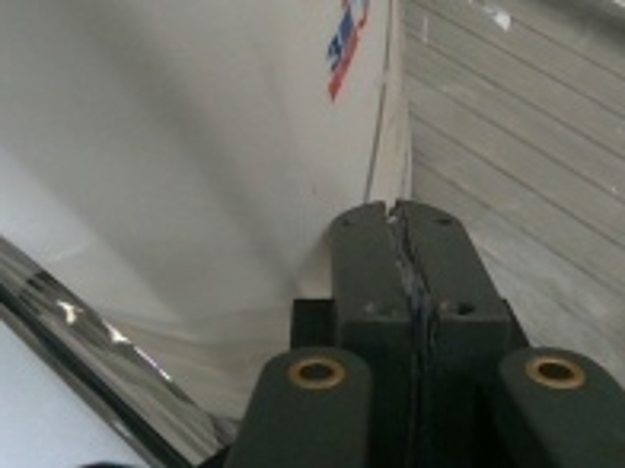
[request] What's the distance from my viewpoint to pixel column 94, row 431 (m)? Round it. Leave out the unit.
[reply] 0.16
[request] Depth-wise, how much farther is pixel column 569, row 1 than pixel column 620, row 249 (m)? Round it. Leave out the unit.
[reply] 0.03
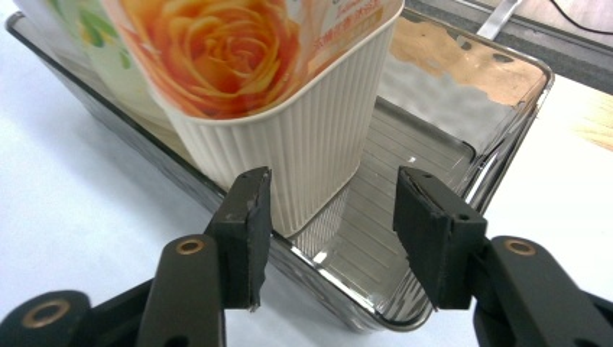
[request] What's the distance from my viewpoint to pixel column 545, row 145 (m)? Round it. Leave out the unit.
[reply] 0.22
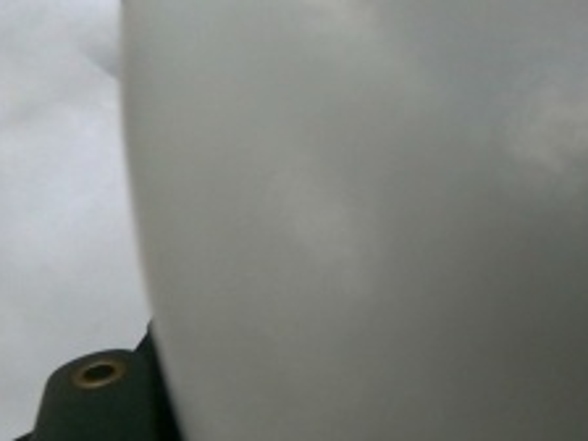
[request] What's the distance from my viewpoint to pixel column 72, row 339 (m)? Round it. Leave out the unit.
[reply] 0.28
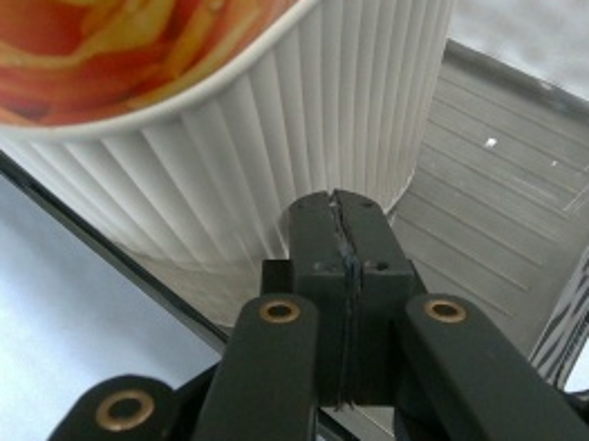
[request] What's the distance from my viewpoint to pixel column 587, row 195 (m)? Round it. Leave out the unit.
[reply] 0.17
